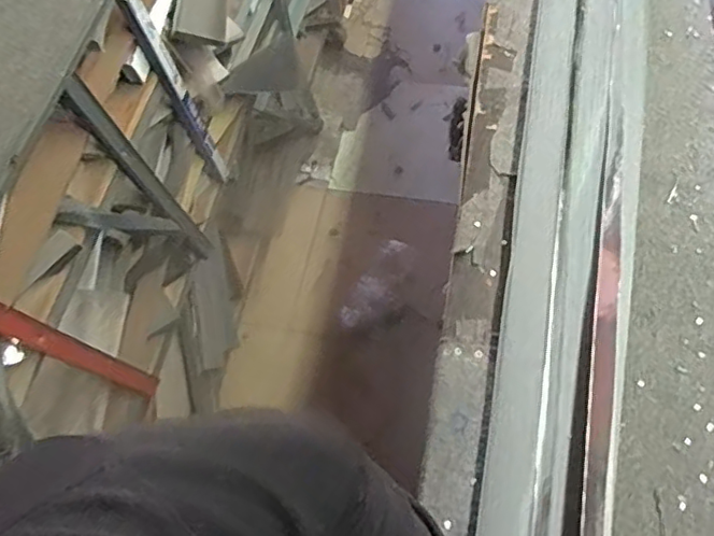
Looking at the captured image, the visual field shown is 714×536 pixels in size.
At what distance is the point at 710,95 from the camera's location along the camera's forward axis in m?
0.66

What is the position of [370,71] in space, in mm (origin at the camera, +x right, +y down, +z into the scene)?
(52, -630, 1949)

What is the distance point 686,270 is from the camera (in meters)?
0.59

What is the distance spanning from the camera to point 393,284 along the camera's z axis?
5.374ft

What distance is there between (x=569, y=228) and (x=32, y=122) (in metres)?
0.53

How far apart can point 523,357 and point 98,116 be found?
2.099ft

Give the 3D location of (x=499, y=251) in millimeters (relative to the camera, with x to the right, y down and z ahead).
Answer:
(148, -19, 632)

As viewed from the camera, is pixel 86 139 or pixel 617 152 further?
pixel 86 139

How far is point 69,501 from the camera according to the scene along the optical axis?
213mm

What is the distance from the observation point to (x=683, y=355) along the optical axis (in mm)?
564

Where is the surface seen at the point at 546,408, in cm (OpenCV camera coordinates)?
(16.5, 11.6, 54.2)

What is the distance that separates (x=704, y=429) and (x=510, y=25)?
0.50 m

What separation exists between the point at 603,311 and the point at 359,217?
1.23m

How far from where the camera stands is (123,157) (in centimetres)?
90.3

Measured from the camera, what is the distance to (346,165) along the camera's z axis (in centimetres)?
180.5

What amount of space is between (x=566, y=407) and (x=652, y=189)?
0.26 meters

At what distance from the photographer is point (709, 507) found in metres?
0.52

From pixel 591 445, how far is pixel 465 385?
124mm

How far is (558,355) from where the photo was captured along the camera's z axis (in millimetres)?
555
